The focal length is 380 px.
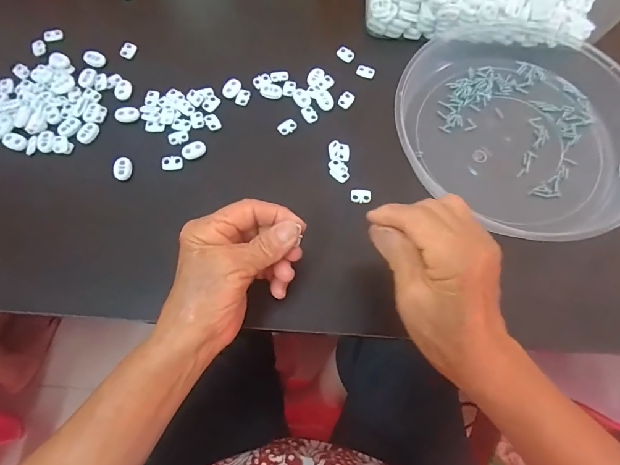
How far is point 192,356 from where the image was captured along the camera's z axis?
0.817 feet

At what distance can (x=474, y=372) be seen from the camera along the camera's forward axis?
0.698 feet

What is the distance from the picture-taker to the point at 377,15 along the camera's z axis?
1.309 feet

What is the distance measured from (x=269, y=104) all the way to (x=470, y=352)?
300mm

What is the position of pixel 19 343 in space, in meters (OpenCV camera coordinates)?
(-0.722, 0.277, 0.947)

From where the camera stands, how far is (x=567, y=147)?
372 millimetres

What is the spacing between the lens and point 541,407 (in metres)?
0.21

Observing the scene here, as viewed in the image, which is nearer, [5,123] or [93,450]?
[93,450]

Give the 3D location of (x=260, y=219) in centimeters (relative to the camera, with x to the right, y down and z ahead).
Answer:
(-3.7, -0.9, 28.0)

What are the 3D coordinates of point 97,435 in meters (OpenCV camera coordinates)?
(-0.140, 0.134, 0.250)

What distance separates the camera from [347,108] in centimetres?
39.0

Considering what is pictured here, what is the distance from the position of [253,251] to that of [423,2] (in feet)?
1.07

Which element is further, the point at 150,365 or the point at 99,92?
the point at 99,92

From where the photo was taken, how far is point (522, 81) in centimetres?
40.0

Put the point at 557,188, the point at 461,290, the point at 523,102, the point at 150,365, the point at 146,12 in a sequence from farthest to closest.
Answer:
1. the point at 146,12
2. the point at 523,102
3. the point at 557,188
4. the point at 150,365
5. the point at 461,290

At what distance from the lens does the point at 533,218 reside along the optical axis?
0.34 meters

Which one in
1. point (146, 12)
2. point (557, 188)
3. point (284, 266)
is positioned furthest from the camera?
point (146, 12)

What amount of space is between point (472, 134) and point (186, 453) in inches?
19.30

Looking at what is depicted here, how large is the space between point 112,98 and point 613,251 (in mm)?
505

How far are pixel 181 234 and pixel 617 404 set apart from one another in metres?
1.29

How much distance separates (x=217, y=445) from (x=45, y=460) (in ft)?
0.85

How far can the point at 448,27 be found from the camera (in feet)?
1.31

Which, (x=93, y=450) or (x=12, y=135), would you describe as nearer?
(x=93, y=450)
